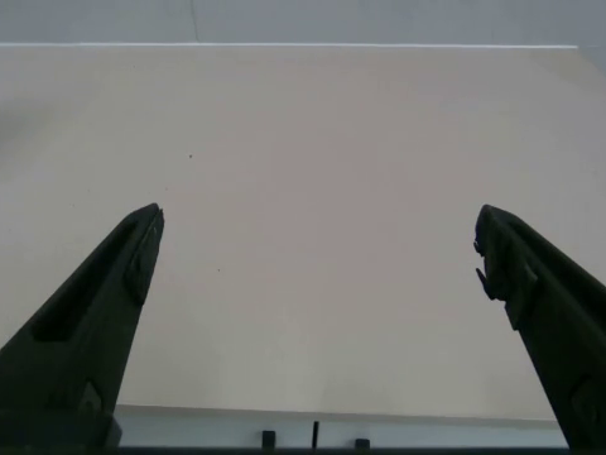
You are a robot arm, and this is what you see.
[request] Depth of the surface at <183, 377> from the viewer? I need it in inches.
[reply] 10.4
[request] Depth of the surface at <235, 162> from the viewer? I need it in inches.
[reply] 15.8
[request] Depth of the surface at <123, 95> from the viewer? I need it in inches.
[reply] 18.9
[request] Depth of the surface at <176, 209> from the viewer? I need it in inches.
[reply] 14.1
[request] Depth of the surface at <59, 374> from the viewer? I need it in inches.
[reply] 2.6
